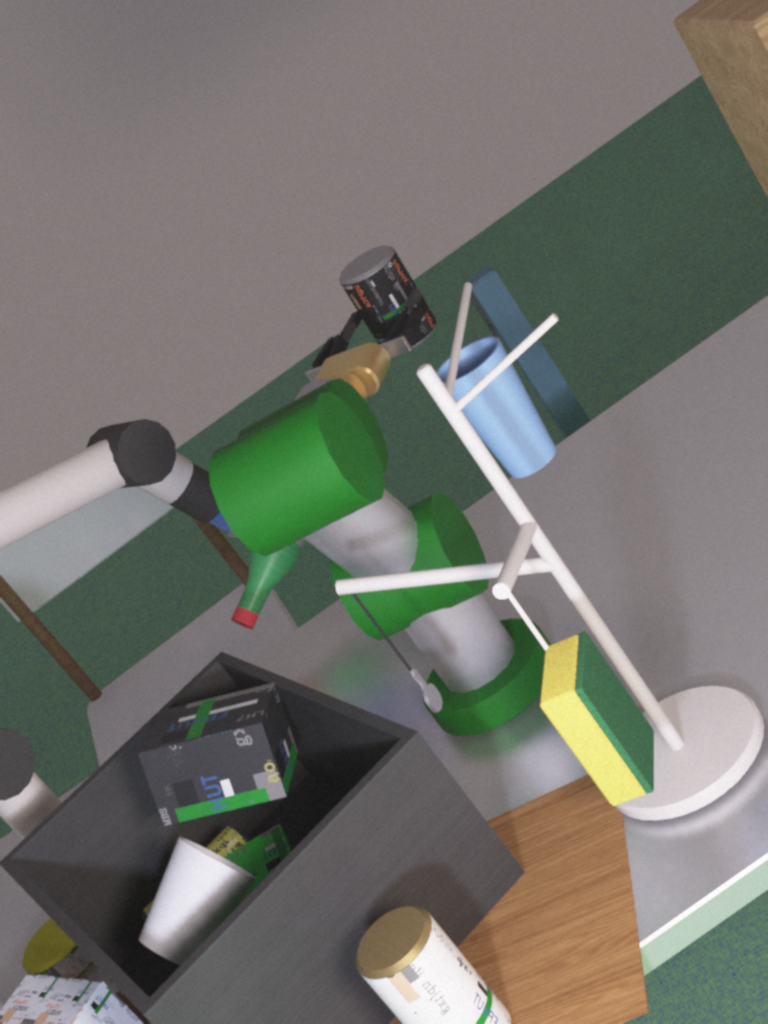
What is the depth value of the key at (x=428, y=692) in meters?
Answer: roughly 1.30 metres
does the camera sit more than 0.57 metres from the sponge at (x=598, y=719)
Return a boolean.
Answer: true
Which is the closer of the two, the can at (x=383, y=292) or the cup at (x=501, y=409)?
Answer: the cup
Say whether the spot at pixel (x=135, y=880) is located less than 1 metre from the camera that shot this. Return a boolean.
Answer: false
